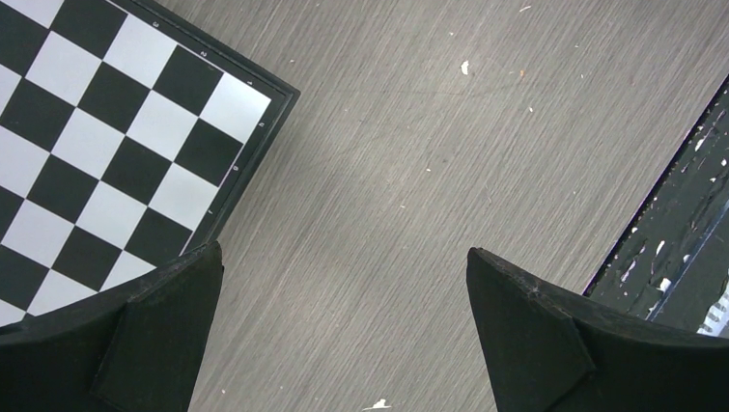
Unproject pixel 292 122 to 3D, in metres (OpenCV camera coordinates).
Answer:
(-0.054, -0.063, 0.309)

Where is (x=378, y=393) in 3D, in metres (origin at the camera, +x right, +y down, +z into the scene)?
(0.011, 0.155, 0.346)

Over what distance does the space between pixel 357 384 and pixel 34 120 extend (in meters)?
0.305

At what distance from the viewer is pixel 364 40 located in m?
0.310

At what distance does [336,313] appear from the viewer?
1.091ft

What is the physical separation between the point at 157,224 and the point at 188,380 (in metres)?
0.195

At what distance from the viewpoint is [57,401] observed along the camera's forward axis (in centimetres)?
6.4

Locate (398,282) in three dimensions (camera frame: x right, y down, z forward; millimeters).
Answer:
(27, 61, 337)

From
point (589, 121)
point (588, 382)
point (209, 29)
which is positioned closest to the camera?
point (588, 382)

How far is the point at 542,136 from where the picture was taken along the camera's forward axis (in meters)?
0.338

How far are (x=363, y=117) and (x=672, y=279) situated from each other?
0.303 m

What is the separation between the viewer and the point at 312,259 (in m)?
0.324

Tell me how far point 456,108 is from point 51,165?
0.291 meters

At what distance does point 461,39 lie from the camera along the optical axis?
32.0 cm

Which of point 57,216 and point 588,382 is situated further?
point 57,216

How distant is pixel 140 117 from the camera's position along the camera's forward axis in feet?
0.901

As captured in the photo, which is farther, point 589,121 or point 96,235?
point 589,121

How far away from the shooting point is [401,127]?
322mm

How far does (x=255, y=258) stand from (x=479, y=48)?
23.6cm

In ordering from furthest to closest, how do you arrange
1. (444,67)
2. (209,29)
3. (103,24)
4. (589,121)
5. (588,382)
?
(589,121)
(444,67)
(209,29)
(103,24)
(588,382)

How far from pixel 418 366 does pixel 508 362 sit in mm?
252

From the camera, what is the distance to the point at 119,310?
84mm
